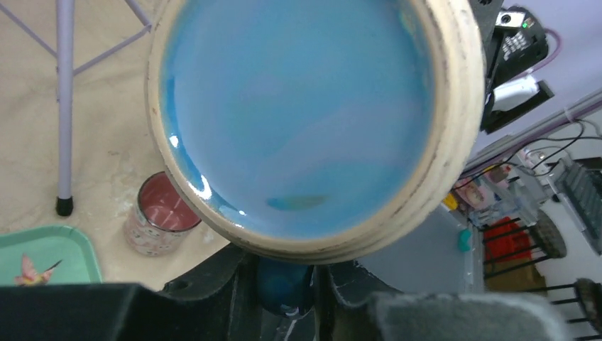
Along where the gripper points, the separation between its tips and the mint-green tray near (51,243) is 4 inches.
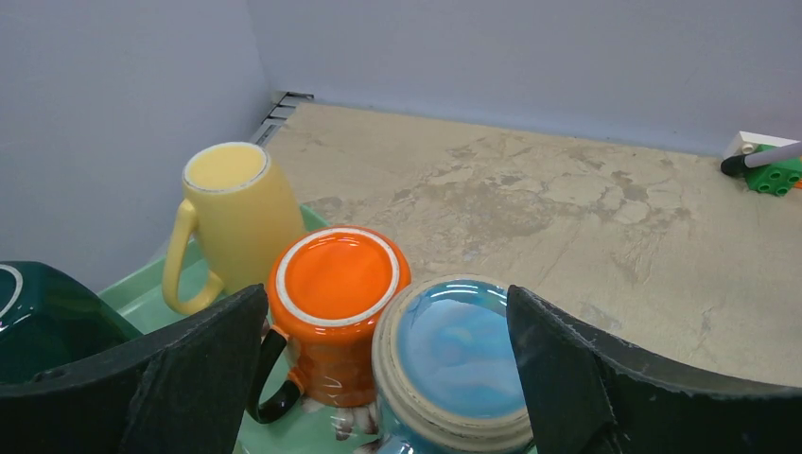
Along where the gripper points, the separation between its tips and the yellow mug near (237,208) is 4 inches.
